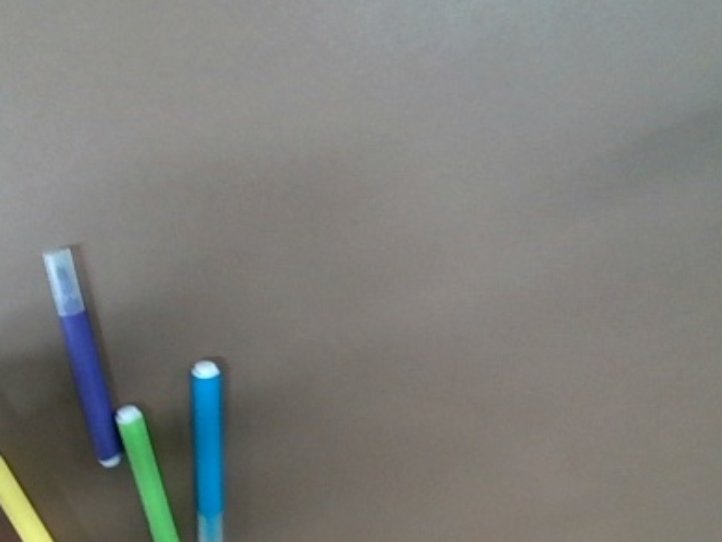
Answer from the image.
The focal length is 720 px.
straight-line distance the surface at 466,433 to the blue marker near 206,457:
6.0 inches
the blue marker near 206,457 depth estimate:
16.1 inches
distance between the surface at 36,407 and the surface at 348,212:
8.6 inches
